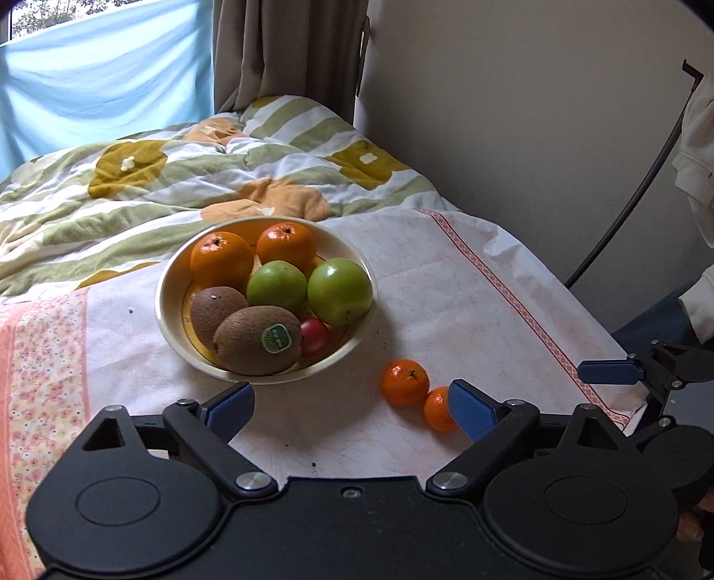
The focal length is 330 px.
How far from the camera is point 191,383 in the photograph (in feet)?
0.812

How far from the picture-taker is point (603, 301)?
683mm

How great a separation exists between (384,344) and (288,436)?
0.401 ft

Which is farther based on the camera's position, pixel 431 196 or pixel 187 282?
pixel 431 196

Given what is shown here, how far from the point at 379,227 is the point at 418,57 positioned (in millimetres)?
935

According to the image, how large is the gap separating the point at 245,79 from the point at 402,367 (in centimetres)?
117.7

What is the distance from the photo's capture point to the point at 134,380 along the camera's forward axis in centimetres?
23.7

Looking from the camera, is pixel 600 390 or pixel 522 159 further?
pixel 522 159

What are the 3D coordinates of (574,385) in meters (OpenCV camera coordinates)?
(0.248, 0.084, 0.303)

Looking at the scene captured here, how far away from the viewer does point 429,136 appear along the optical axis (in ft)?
3.374

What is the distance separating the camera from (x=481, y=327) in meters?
0.338

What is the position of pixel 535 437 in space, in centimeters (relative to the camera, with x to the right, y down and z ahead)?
(5.5, 3.8, 8.4)

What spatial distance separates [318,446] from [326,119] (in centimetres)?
104.1

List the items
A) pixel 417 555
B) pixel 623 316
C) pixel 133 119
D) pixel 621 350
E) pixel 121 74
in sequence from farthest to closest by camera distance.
1. pixel 133 119
2. pixel 121 74
3. pixel 623 316
4. pixel 621 350
5. pixel 417 555

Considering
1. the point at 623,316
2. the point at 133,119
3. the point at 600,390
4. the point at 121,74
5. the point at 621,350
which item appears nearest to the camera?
the point at 621,350

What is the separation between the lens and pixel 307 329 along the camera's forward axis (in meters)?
0.264

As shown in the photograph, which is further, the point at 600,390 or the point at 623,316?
the point at 623,316

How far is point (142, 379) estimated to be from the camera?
0.240m

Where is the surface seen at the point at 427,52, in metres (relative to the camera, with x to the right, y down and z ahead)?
(0.259, -0.877, 0.861)

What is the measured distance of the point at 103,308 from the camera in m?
0.275

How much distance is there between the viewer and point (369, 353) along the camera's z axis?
0.971 feet

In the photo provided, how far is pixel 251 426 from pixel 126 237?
58.4cm

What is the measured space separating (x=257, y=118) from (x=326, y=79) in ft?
1.341
